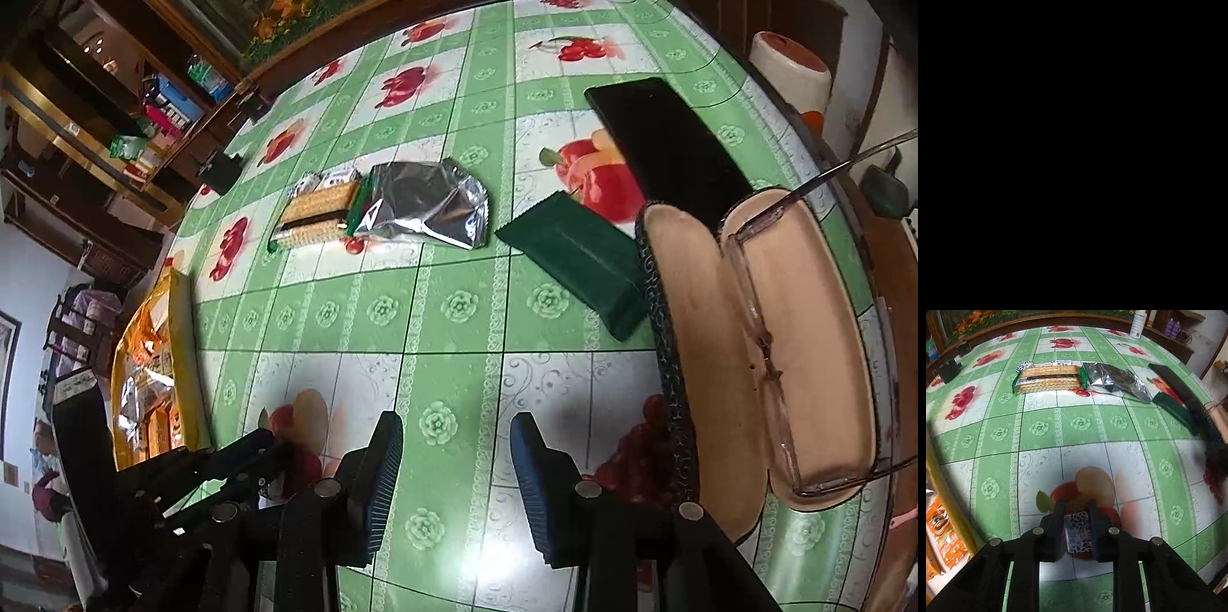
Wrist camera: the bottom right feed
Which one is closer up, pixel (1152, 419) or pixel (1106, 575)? Pixel (1106, 575).
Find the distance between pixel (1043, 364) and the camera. Approximately 22.3 cm.
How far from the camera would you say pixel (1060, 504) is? Approximately 11.0 cm.
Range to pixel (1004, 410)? Approximately 17.2 cm.
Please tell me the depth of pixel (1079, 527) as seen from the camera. Approximately 11.4 cm.
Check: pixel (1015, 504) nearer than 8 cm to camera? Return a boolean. False
